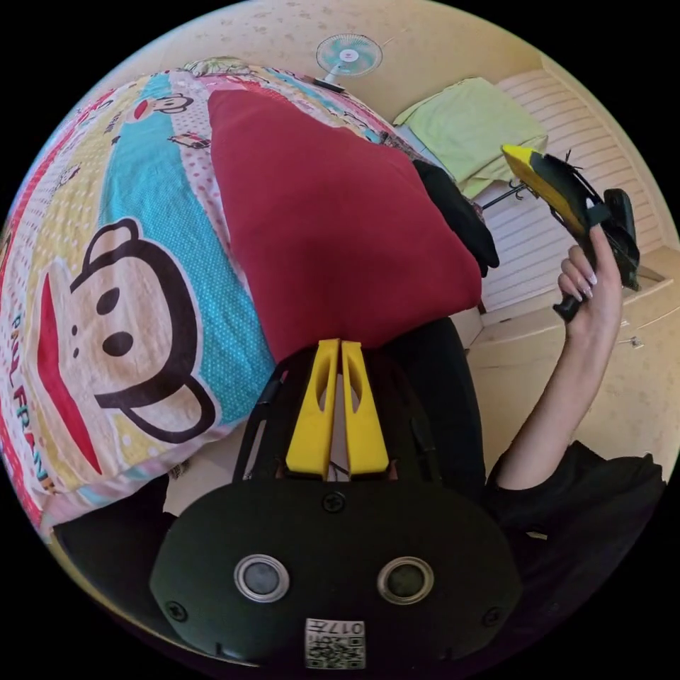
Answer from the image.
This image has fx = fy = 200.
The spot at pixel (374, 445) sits 7 centimeters from the camera.
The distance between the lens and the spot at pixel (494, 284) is 194 centimeters.
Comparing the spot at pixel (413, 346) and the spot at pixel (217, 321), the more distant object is the spot at pixel (413, 346).
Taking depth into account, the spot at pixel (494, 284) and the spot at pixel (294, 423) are 274 centimeters apart.
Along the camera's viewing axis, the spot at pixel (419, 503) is 4 centimeters out.
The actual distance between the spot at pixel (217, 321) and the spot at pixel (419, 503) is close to 15 centimeters.
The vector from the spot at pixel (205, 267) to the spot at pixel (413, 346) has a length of 29 centimeters.
